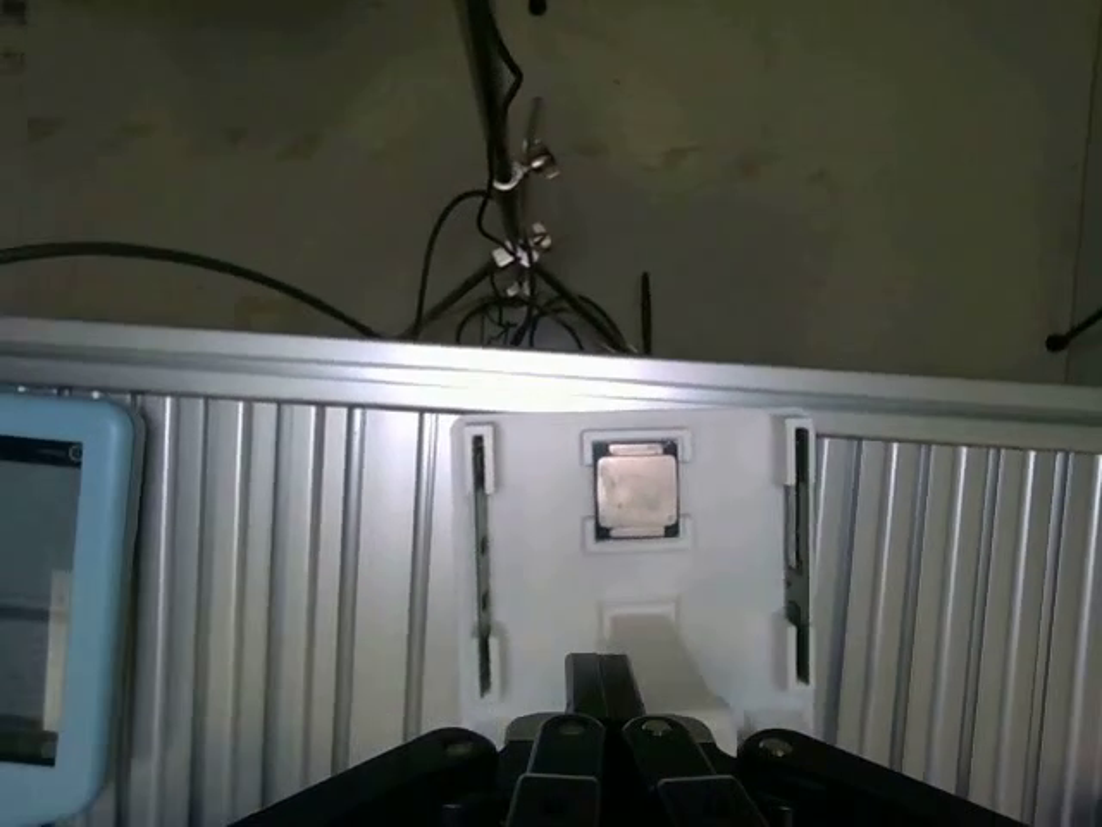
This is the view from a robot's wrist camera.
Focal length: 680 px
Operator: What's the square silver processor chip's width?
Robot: Around 4.3 cm.
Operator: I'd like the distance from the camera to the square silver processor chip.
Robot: Around 35.7 cm.
